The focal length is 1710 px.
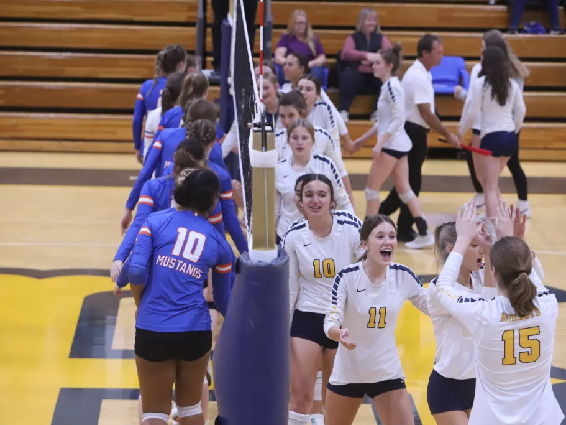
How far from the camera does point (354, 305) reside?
24.0ft

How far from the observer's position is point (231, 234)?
971 cm

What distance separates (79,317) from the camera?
38.4 ft

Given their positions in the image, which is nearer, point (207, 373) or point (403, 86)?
point (207, 373)

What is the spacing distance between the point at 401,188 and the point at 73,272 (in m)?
3.13

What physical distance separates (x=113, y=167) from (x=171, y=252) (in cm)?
1451

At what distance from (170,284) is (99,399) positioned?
2381 millimetres

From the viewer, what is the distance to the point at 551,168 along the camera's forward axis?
74.4ft

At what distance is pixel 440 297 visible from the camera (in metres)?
6.61

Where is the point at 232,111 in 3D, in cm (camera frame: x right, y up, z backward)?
(-44, 88, -1496)

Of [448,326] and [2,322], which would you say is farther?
[2,322]

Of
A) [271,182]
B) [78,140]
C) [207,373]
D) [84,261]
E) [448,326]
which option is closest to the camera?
[271,182]

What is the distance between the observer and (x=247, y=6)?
48.6ft

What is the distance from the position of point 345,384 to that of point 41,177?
43.2 ft

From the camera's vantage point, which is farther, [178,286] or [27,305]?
[27,305]

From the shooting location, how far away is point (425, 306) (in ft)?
24.8

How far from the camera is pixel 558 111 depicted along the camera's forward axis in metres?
24.0

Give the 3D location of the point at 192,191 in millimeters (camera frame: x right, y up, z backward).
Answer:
(-384, 90, -7300)

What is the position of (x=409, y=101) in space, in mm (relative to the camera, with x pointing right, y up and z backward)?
(1124, 985, -15258)

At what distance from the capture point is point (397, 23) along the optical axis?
25.1 metres

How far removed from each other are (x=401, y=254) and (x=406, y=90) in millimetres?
1486

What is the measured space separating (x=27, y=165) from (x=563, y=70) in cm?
795

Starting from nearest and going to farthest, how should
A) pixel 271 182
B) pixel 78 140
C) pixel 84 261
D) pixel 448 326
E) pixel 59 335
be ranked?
pixel 271 182, pixel 448 326, pixel 59 335, pixel 84 261, pixel 78 140
